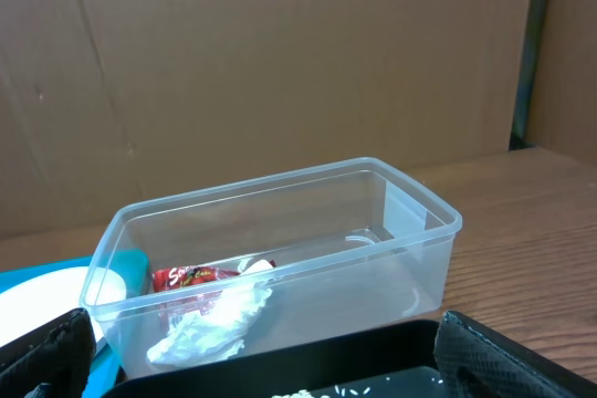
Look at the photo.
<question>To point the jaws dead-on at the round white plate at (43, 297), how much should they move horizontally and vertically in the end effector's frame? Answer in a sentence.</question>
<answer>Go 0.262 metres to the left and 0.212 metres down.</answer>
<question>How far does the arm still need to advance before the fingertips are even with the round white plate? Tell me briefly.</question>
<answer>About 0.260 metres along the axis.</answer>
